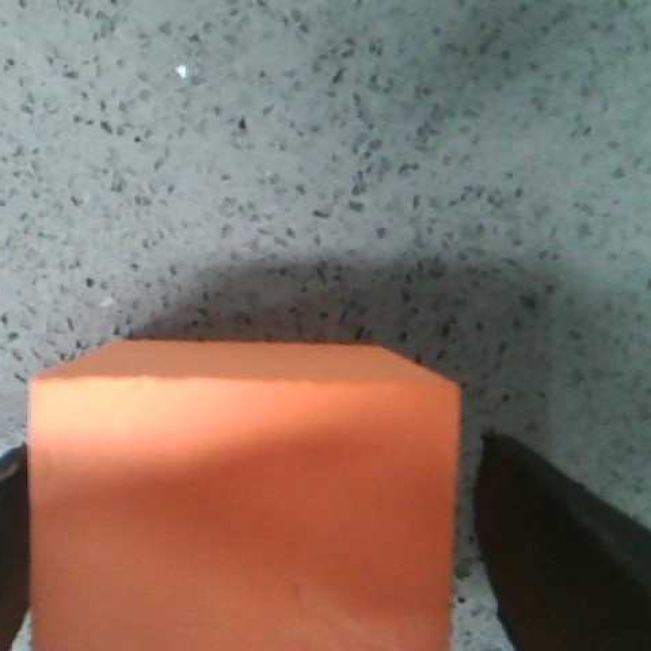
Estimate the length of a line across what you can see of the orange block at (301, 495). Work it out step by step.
Physical span ≈ 5.8 cm
Edge pixels: (31, 495), (455, 495)
Apparent span = 455 - 31 = 424 px
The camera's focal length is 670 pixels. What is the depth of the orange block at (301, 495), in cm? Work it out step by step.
Distance from the camera = focal length * physical span / apparent span = 670 * 5.8 / 424 = 9.2 cm
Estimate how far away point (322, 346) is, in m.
0.149
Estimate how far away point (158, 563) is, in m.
0.092
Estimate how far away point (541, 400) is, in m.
0.155
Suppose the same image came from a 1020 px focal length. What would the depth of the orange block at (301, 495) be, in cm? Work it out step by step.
Distance from the camera = focal length * physical span / apparent span = 1020 * 5.8 / 424 = 14.0 cm
